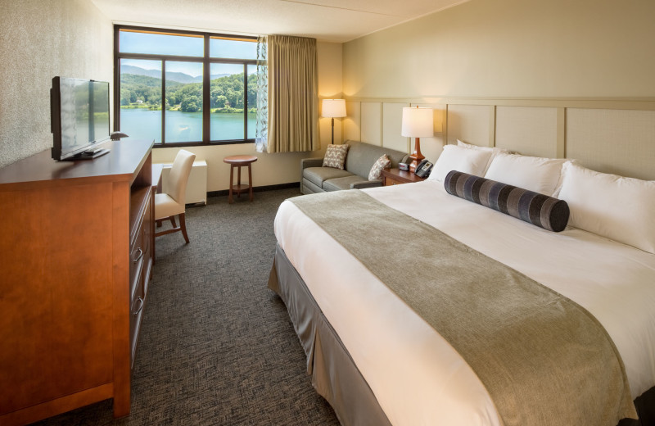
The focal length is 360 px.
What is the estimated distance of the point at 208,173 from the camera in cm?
569

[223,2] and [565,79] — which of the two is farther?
[223,2]

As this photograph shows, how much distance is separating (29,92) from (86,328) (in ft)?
4.87

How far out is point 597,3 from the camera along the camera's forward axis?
2529 millimetres

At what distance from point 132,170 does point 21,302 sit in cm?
70

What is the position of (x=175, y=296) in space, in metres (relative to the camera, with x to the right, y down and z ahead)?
(-1.19, 0.65, 2.82)

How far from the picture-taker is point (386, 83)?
16.5 feet

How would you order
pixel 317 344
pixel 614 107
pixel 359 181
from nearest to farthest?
pixel 317 344, pixel 614 107, pixel 359 181

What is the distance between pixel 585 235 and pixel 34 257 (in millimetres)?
2763

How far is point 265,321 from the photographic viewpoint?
8.14 ft

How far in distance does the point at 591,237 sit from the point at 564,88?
140cm

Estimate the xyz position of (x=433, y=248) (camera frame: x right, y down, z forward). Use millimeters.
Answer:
(542, 182, 1840)

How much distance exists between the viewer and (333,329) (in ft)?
5.54

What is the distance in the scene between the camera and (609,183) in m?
2.11

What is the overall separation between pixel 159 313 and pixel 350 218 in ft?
5.03

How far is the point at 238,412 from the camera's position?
1.73 m

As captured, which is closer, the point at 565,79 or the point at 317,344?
the point at 317,344

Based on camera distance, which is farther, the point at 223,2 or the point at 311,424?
the point at 223,2

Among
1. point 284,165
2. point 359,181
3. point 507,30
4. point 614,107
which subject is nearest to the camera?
point 614,107

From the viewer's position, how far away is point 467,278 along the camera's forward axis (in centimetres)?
152

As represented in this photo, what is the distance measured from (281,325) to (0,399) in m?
1.41

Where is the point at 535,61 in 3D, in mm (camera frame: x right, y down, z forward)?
(1734, -1264, 2996)

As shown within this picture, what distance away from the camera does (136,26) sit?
16.0ft
